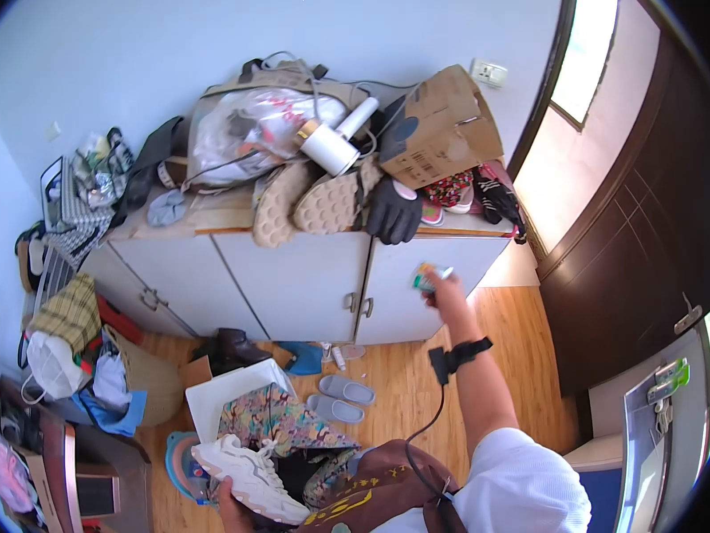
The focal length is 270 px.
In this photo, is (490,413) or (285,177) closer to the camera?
(490,413)

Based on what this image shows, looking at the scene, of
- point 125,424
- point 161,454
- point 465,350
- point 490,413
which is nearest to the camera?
point 490,413

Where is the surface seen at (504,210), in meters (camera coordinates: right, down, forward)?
(0.388, -0.143, 0.617)

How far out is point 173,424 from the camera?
37.20 inches

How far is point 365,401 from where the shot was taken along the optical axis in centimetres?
112.8

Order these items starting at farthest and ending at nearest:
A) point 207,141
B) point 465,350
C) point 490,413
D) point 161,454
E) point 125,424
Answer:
point 161,454 > point 125,424 > point 207,141 > point 465,350 > point 490,413

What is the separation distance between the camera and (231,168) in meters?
0.54

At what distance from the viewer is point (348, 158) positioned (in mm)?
540

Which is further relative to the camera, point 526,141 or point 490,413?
point 526,141

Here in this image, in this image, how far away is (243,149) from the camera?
1.645ft

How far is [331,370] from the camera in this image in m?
1.22

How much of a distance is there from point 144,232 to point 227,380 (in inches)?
23.99

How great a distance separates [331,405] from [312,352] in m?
0.27

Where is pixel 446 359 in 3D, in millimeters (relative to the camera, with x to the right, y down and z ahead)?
(158, 157, 429)

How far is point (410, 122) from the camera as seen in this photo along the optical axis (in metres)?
0.54

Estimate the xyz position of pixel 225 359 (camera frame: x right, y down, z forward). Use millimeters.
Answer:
(-562, 410, 1044)

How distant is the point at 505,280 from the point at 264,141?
1.57 metres

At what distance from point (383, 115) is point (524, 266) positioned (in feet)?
4.84

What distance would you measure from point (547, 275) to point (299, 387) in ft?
5.32

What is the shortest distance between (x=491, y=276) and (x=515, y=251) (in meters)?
0.33

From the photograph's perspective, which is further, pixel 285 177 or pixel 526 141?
pixel 526 141

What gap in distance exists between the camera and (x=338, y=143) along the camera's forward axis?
53.8cm

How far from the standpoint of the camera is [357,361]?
1.26m
